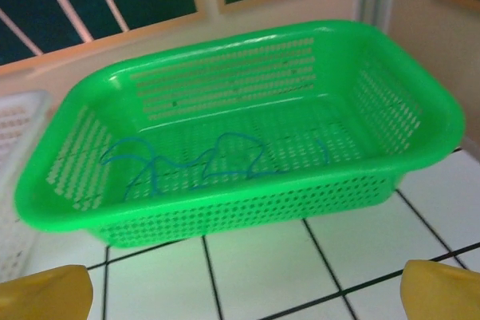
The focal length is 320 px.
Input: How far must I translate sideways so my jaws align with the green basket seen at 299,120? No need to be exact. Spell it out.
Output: Right by eight centimetres.
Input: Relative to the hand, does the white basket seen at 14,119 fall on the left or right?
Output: Left.
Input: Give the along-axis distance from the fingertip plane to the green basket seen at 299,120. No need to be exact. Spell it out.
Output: Thirty-three centimetres.
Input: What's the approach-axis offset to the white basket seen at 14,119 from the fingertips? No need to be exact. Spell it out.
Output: Thirty centimetres.
